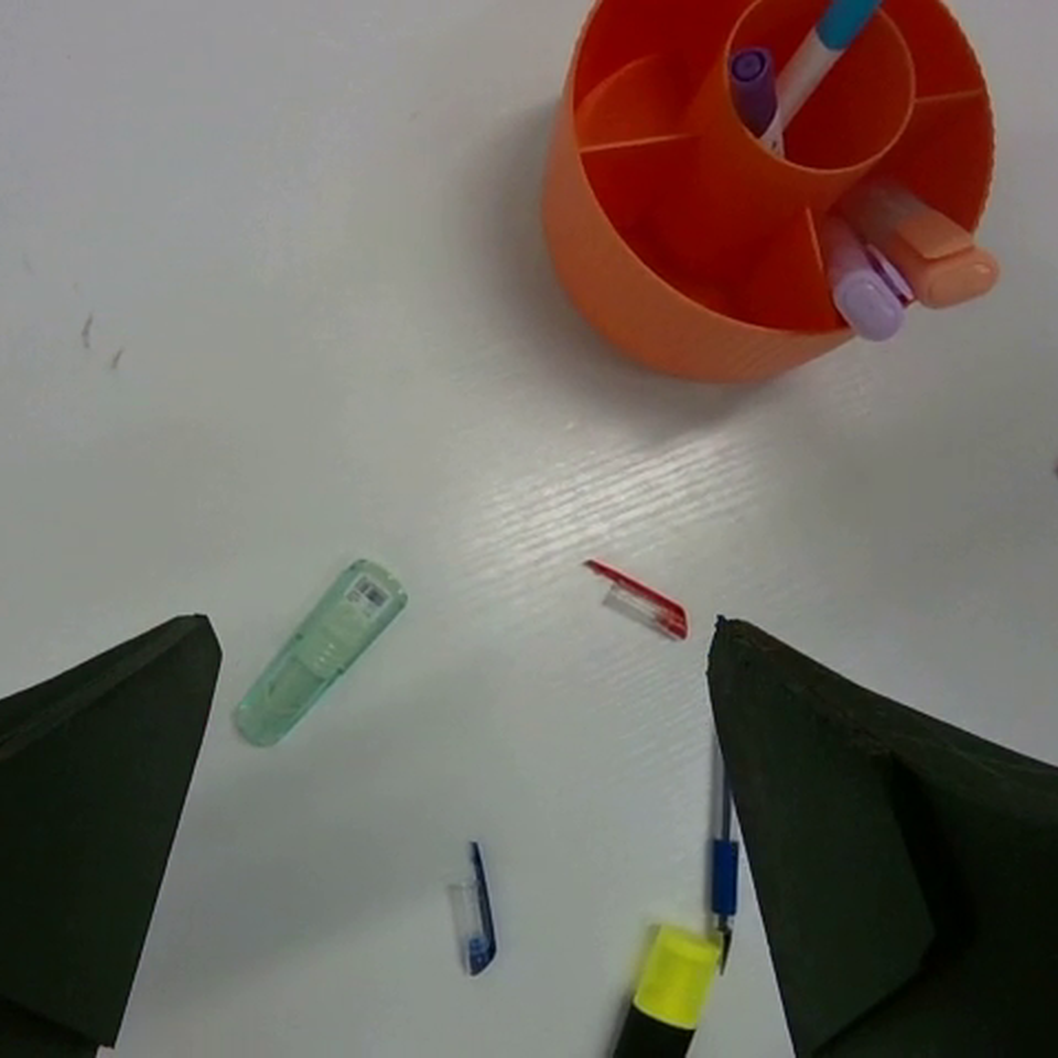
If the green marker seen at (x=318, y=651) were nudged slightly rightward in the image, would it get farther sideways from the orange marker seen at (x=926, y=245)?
no

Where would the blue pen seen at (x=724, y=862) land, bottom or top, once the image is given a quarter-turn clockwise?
bottom

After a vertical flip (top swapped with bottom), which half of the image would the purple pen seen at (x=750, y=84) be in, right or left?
right

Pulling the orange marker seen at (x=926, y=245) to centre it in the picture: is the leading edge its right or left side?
left

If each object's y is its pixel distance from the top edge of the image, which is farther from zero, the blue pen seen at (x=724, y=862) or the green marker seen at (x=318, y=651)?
the blue pen

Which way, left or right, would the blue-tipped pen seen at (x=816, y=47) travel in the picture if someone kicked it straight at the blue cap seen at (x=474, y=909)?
left

